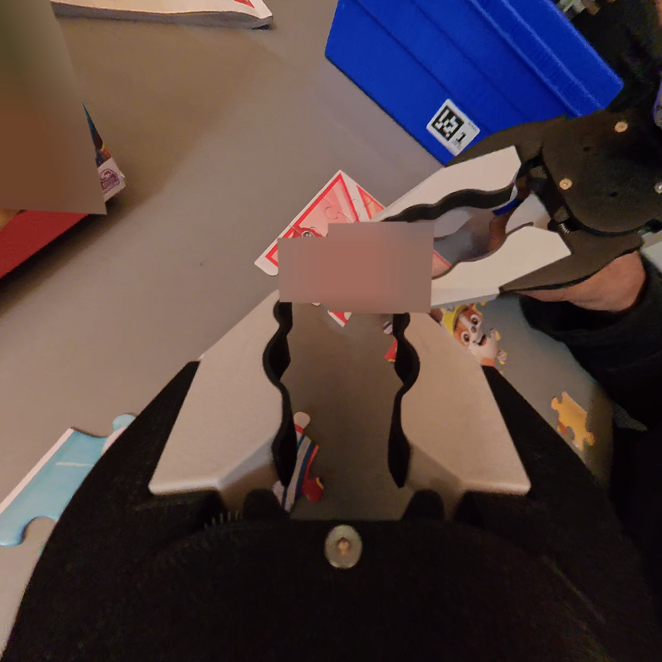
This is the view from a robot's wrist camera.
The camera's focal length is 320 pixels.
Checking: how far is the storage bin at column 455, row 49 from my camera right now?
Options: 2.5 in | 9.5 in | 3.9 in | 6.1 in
9.5 in
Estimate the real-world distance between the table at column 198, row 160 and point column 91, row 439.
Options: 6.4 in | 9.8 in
6.4 in
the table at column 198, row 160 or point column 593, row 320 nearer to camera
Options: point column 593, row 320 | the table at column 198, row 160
the table at column 198, row 160
